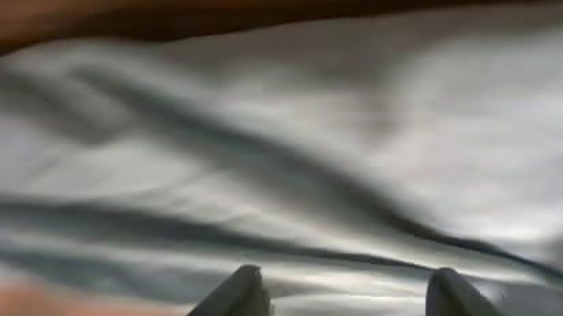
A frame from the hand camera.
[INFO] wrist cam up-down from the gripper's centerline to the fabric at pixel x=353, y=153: 0.2 cm up
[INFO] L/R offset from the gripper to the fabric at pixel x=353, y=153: 0.3 cm right
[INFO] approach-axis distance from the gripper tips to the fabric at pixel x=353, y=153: 5.8 cm
